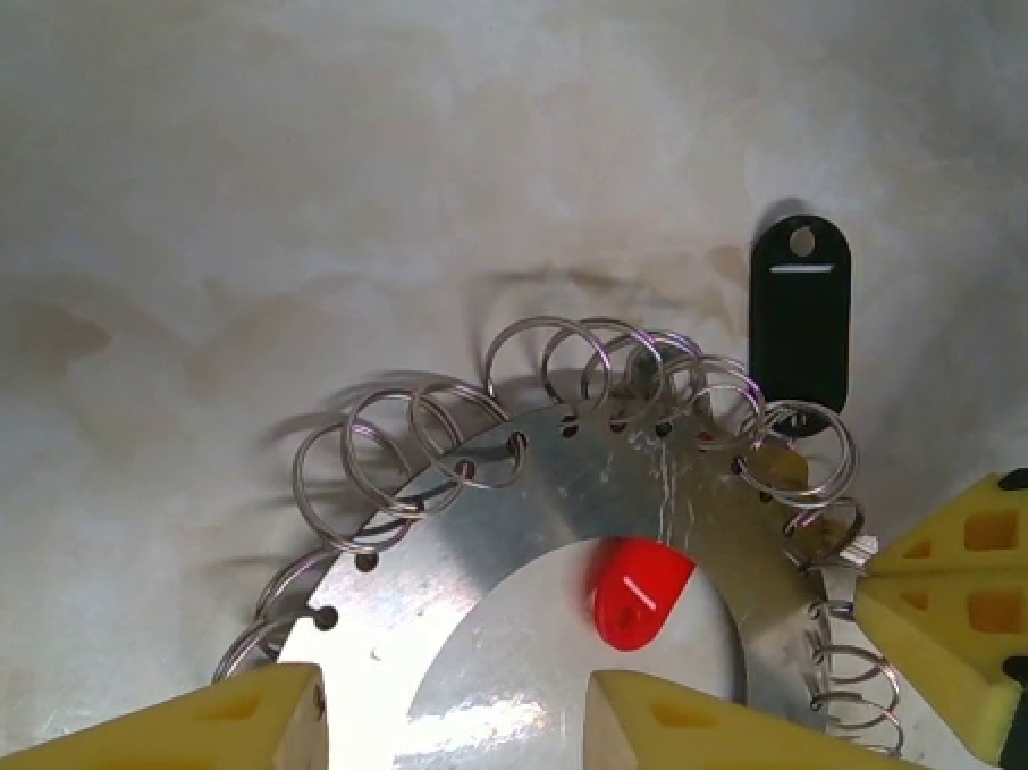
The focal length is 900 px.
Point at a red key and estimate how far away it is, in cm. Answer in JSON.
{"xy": [643, 575], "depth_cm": 17.8}
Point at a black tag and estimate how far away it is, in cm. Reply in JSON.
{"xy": [799, 287], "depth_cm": 19.6}
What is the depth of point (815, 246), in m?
0.197
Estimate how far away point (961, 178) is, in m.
0.228
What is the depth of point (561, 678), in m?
0.179
